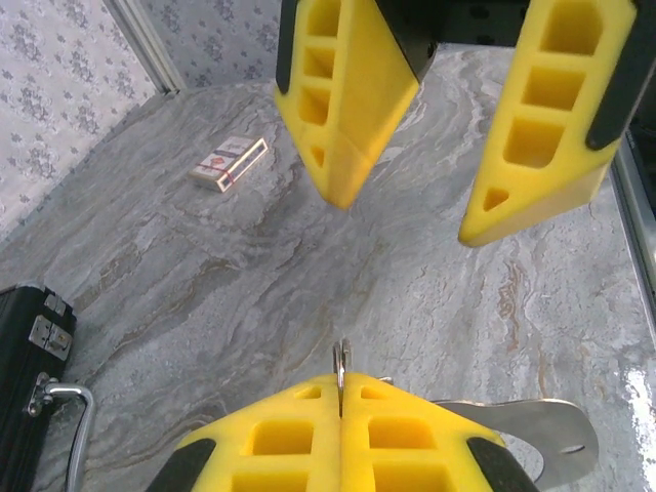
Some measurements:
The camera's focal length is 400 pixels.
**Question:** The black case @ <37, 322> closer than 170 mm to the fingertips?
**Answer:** Nope.

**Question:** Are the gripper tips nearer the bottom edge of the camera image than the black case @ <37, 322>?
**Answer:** Yep.

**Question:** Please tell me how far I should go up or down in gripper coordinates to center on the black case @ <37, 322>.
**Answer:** Down by 132 mm.

